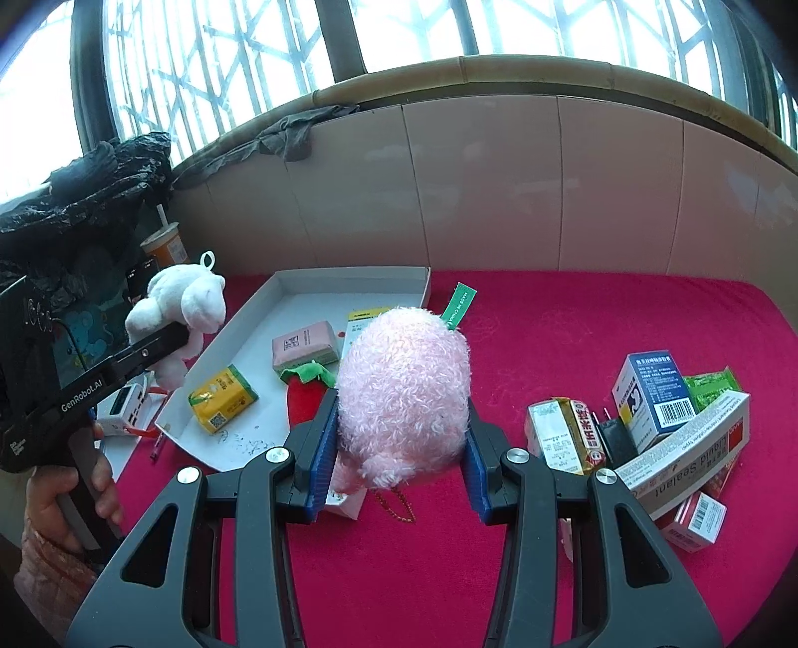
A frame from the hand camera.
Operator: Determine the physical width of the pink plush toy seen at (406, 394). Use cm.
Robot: I'd estimate 4.2 cm.
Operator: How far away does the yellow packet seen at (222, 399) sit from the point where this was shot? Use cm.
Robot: The yellow packet seen at (222, 399) sits about 28.3 cm away.
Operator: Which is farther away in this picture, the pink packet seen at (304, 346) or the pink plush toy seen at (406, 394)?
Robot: Farther: the pink packet
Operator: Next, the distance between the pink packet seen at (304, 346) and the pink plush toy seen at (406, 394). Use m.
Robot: 0.253 m
